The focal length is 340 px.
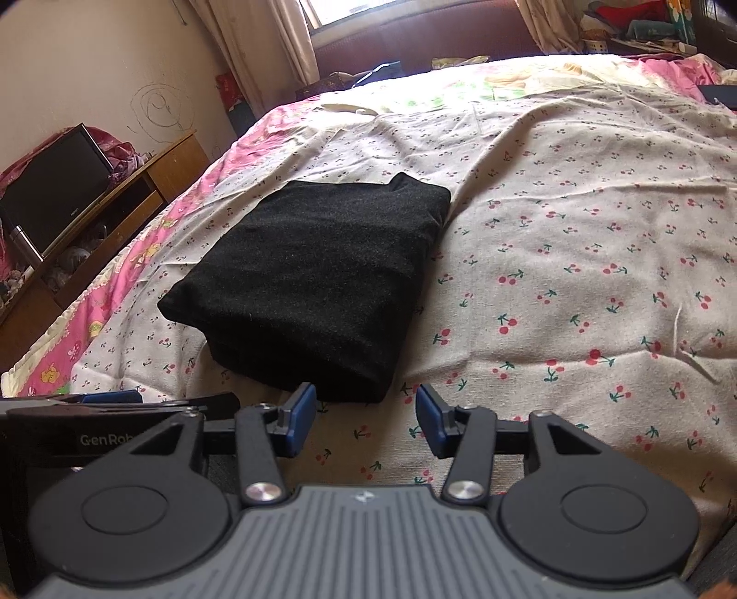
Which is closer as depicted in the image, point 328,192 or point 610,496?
point 610,496

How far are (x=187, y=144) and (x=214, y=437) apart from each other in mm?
1679

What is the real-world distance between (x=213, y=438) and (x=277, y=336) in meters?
0.132

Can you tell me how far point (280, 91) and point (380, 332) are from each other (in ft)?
7.775

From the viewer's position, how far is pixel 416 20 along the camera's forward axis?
1.517 metres

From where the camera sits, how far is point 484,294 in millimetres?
231

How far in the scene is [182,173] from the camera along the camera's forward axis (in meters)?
1.321

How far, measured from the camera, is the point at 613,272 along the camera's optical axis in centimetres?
19.1

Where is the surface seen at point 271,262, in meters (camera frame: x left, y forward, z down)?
(0.073, 0.265, -0.037)

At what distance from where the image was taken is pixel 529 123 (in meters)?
0.388

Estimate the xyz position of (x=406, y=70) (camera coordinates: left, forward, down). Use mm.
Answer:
(-256, 1702, -1439)

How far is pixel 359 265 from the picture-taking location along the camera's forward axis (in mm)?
236

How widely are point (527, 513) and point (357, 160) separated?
0.543 m

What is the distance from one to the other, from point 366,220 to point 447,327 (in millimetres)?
109

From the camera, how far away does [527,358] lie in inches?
7.30

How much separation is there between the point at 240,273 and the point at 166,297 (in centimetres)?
7.4

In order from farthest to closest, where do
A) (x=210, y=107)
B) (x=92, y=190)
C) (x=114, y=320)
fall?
(x=210, y=107)
(x=92, y=190)
(x=114, y=320)

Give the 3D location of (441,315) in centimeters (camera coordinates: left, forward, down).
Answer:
(-5.5, 23.9, 0.5)

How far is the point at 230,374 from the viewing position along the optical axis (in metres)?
0.288

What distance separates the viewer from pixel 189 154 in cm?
134.4

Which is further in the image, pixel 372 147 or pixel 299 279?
pixel 372 147

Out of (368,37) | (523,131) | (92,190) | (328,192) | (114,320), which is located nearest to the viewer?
(328,192)

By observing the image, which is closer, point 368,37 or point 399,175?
point 399,175
